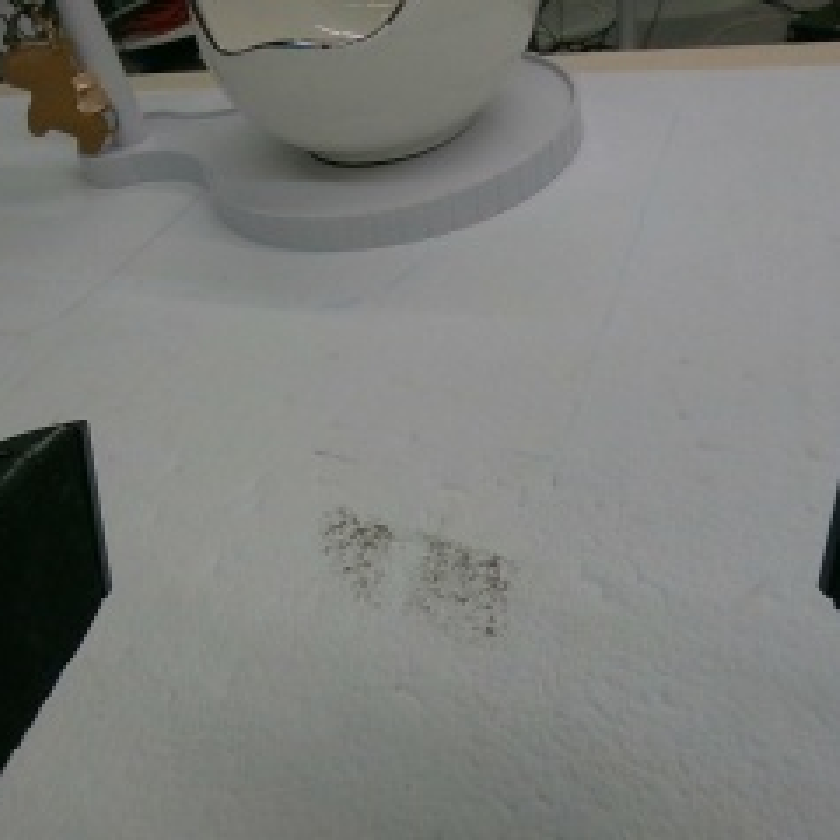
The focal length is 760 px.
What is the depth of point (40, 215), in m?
0.38
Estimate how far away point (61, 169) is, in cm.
41.7
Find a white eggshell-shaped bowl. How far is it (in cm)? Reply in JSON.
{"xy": [362, 78], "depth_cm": 26.3}
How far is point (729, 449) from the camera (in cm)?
18.9
